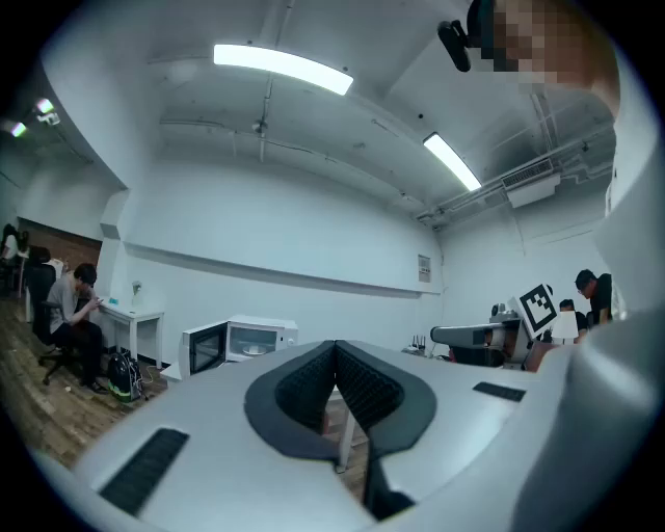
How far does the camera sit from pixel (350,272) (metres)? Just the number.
2.246

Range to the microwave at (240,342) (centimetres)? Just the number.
83.2

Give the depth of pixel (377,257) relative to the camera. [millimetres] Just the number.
2498

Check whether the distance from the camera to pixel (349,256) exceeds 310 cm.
No

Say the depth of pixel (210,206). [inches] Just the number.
64.3

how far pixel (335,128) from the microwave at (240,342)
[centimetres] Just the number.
252.1

